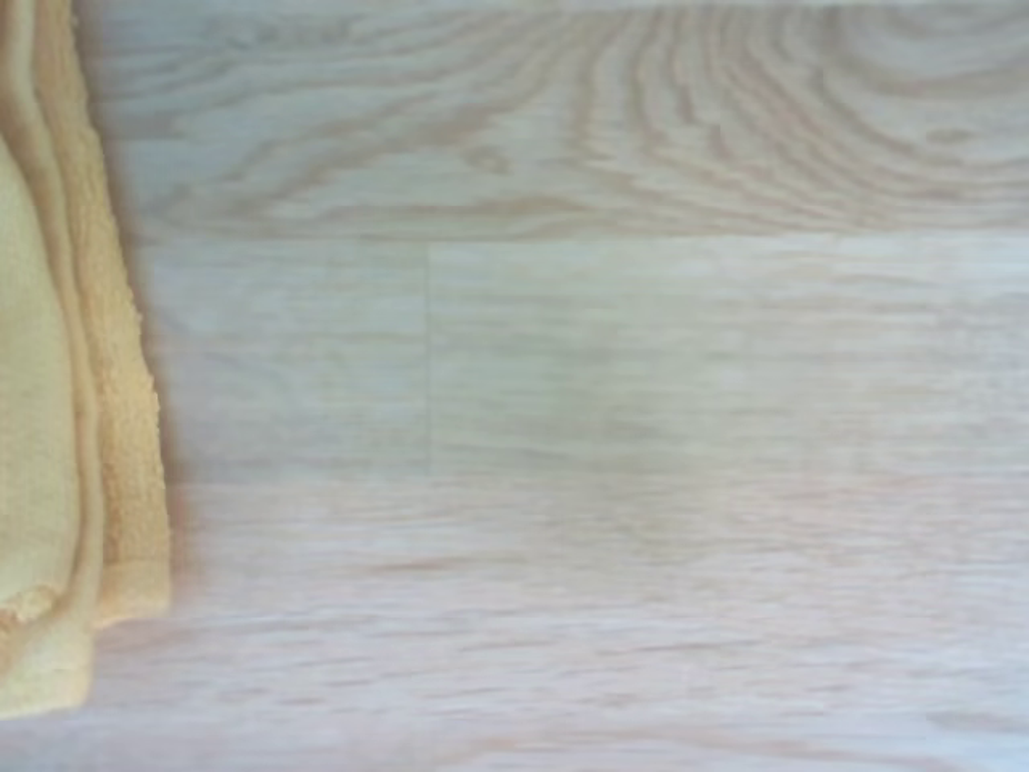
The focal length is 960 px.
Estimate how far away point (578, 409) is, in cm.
21.5
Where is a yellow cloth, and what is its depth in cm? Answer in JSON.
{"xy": [98, 555], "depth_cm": 20.4}
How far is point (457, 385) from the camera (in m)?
0.21
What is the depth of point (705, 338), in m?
0.22
